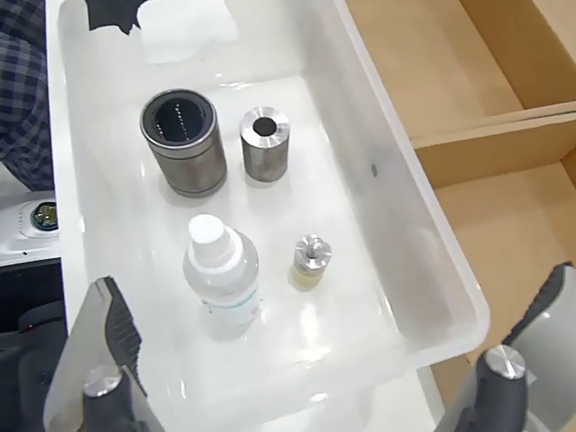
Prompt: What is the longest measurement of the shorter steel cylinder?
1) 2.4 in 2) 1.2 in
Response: 1

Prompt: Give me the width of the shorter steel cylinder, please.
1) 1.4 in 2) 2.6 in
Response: 1

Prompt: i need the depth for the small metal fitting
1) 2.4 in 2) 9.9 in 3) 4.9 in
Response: 2

